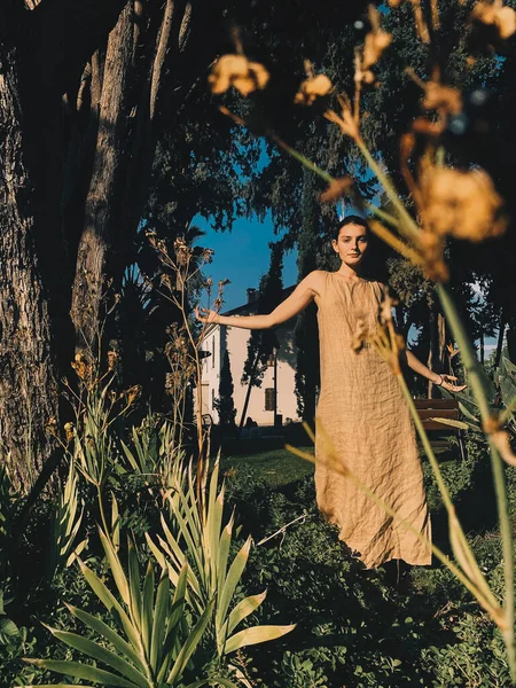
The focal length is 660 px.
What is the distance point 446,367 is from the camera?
1938 cm

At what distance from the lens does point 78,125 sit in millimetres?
6648

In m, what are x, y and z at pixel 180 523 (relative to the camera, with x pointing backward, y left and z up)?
(-2.22, 0.26, -0.60)

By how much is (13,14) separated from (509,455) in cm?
385

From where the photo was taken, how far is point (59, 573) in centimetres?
260

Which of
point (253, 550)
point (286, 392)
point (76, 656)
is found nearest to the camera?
point (76, 656)

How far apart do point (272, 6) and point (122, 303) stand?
3.61 metres

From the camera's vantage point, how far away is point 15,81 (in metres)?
3.67

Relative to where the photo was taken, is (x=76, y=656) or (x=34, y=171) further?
(x=34, y=171)

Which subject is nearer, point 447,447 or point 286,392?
point 447,447

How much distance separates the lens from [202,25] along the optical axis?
6184 mm

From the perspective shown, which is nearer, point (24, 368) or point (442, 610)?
point (442, 610)

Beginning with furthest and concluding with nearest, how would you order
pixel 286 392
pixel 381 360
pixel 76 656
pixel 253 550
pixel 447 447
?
pixel 286 392
pixel 447 447
pixel 381 360
pixel 253 550
pixel 76 656

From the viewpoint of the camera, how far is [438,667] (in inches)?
91.4

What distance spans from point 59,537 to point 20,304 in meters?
1.63

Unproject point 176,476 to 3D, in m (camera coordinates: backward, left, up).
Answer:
(-2.58, 0.32, -0.51)

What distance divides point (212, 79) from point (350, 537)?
327 centimetres

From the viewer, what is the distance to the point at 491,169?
37.8 inches

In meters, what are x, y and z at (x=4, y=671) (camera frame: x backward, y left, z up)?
(-2.07, 0.79, -1.02)

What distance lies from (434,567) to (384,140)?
510 inches

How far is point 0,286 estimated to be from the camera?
3.75 m

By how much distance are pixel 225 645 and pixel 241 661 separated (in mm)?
71

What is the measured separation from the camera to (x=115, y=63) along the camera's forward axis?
19.1 ft
